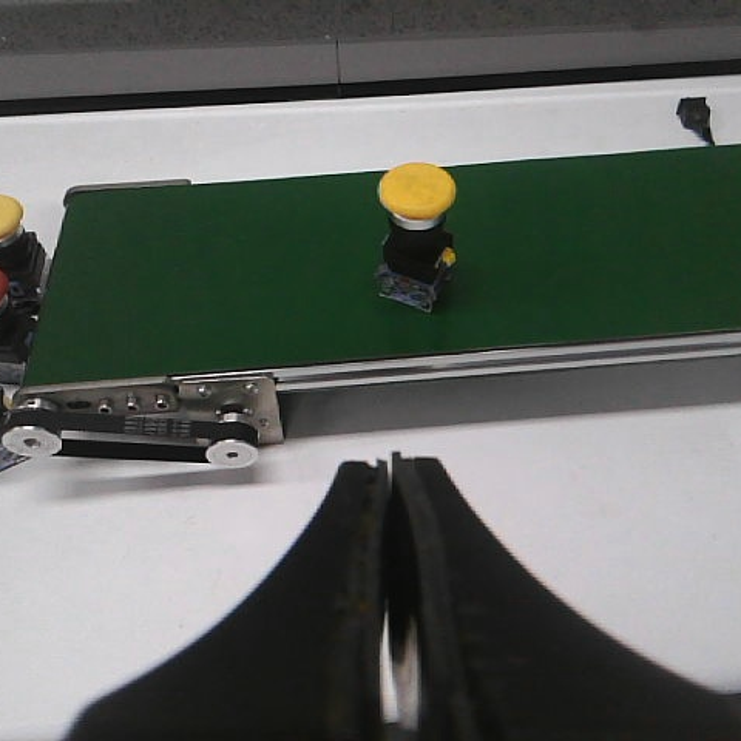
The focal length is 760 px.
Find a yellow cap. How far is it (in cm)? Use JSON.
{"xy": [417, 192], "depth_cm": 36.3}
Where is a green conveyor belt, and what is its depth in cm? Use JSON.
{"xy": [224, 277], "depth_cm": 43.1}
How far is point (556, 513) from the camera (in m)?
0.416
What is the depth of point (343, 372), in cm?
39.5
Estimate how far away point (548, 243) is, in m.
0.443
